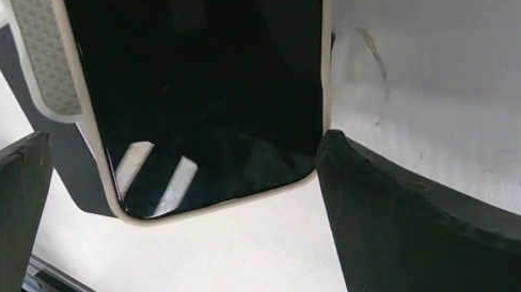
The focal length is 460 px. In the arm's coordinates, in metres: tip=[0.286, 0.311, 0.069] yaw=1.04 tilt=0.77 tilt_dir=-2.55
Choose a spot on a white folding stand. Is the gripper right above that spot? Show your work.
White folding stand: pixel (29, 33)
Where the gripper would land: (188, 139)
Error right in the picture ~ -0.033 m
Error up in the picture ~ 0.039 m
Picture right, in the arm's axes = (cos(yaw), sin(yaw)) = (cos(1.04), sin(1.04)) = (0.506, 0.862)
Picture up, in the arm's axes = (-sin(yaw), cos(yaw)) = (-0.862, 0.506)
Move = error right * picture right + error up * picture up = -0.033 * (0.506, 0.862) + 0.039 * (-0.862, 0.506) = (-0.050, -0.009) m
Target = tip + move = (0.286, 0.311) + (-0.050, -0.009) = (0.236, 0.302) m
Distance to move = sqrt((-0.050)**2 + (-0.009)**2) = 0.051 m
Lined up (within 0.02 m)? 0.051 >= 0.02, so no
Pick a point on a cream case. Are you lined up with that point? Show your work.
Cream case: pixel (189, 4)
Where the gripper would land: (188, 139)
Error right in the picture ~ 0.001 m
Error up in the picture ~ 0.047 m
Picture right, in the arm's axes = (cos(yaw), sin(yaw)) = (cos(1.04), sin(1.04)) = (0.506, 0.862)
Picture up, in the arm's axes = (-sin(yaw), cos(yaw)) = (-0.862, 0.506)
Move = error right * picture right + error up * picture up = 0.001 * (0.506, 0.862) + 0.047 * (-0.862, 0.506) = (-0.040, 0.025) m
Target = tip + move = (0.286, 0.311) + (-0.040, 0.025) = (0.246, 0.336) m
Distance to move = sqrt((-0.040)**2 + 0.025**2) = 0.047 m
Lined up (within 0.02 m)? 0.047 >= 0.02, so no
